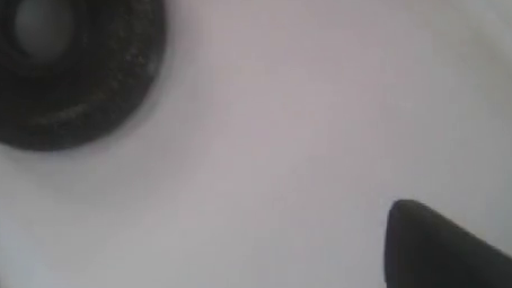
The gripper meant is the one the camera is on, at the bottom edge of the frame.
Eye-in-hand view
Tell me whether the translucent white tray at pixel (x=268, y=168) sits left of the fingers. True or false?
false
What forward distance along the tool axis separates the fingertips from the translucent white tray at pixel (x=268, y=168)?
about 8.5 cm
